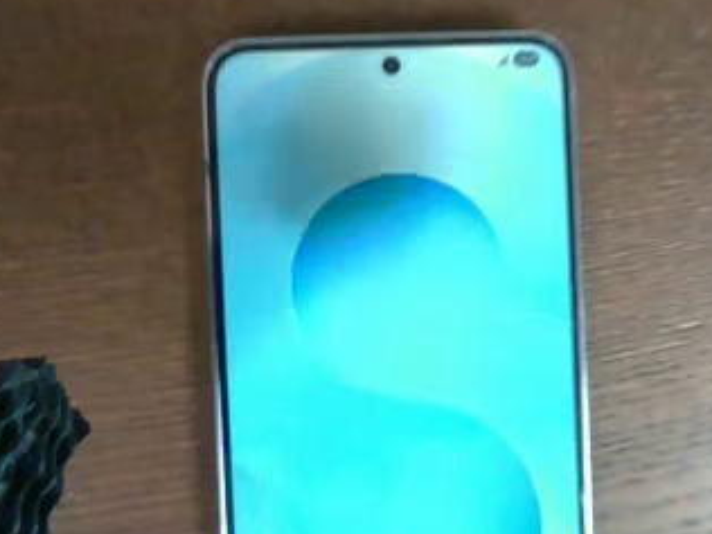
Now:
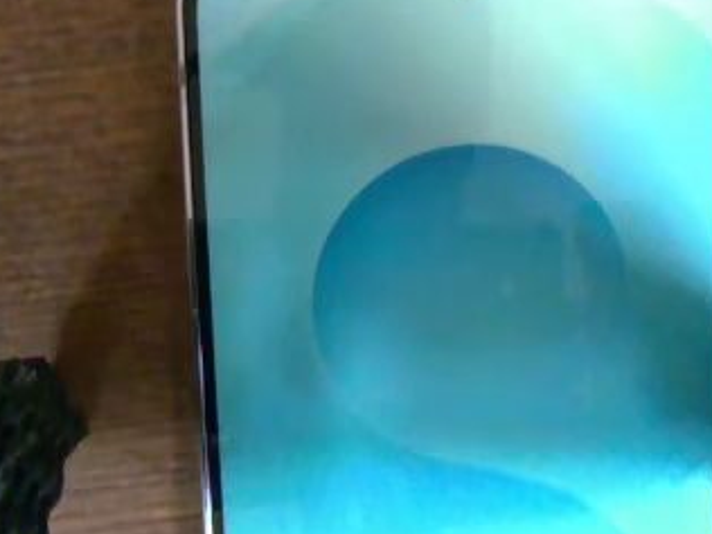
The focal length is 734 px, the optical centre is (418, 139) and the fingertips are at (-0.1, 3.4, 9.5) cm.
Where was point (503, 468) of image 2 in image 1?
[424, 397]
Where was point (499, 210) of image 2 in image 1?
[417, 218]
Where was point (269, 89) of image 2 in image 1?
[262, 141]
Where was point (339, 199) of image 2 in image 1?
[307, 213]
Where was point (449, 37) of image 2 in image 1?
[380, 104]
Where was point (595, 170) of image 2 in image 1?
[480, 191]
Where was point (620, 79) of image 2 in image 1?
[493, 130]
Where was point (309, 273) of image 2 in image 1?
[289, 263]
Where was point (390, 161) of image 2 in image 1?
[341, 186]
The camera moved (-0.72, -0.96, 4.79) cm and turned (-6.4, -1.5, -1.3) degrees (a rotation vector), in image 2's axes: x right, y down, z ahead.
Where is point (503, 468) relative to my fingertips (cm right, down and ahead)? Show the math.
Match in image 1: (424, 397)
Lens distortion: small
Corrected for the turn = (424, 397) rotated by (6.4, 1.5, 1.3) degrees = (438, 308)
Shift in y = 308 - 468 = -160 px
Pixels from centre = 308 - 139 = 169 px
Depth = (focal length * move down - pixels from centre * move ahead) / shift = (734 * (-0.96) - 169 * 4.79) / (-160) = (-704.64 - 809.51) / (-160) = -1514.15 / (-160) = 9.5 cm
Right of the camera = (x - centre x) * depth / focal length = (503 - 418) * 9.5 / 734 = 1.1 cm
Down from the camera = (y - centre y) * depth / focal length = (468 - 139) * 9.5 / 734 = 4.3 cm
Offset = (right, down, depth) - fingertips = (1.1, 4.3, 9.5) - (-0.1, 3.4, 9.5) = (1.2, 0.9, 0.0) cm
Between the fingers? yes
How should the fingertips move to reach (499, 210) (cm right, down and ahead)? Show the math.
Match in image 1: (417, 218)
Lens distortion: small
Corrected for the turn = (417, 218) rotated by (6.4, 1.5, 1.3) degrees = (435, 136)
Shift in y = 136 - 210 = -74 px
Pixels from centre = 136 - 139 = -3 px
Depth = (focal length * move down - pixels from centre * move ahead) / shift = (734 * (-0.96) - (-3) * 4.79) / (-74) = (-704.64 - (-14.37)) / (-74) = -690.27 / (-74) = 9.3 cm
Right of the camera = (x - centre x) * depth / focal length = (499 - 418) * 9.3 / 734 = 1.0 cm
Down from the camera = (y - centre y) * depth / focal length = (210 - 139) * 9.3 / 734 = 0.9 cm
Offset = (right, down, depth) - fingertips = (1.0, 0.9, 9.3) - (-0.1, 3.4, 9.5) = (1.1, -2.5, -0.2) cm
Between the fingers? no
